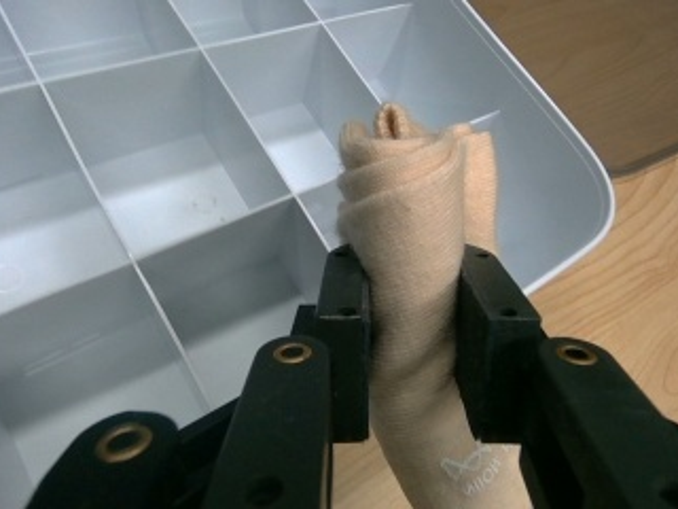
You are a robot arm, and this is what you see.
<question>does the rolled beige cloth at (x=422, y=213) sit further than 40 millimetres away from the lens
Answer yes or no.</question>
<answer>Yes</answer>
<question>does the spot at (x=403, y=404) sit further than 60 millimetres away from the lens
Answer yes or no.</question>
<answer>Yes</answer>
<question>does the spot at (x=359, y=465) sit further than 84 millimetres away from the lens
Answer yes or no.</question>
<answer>Yes</answer>
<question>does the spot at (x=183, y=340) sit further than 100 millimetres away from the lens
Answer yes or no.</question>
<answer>Yes</answer>
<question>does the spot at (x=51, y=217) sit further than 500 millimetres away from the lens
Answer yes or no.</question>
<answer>No</answer>
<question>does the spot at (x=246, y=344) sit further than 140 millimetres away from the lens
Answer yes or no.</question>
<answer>Yes</answer>
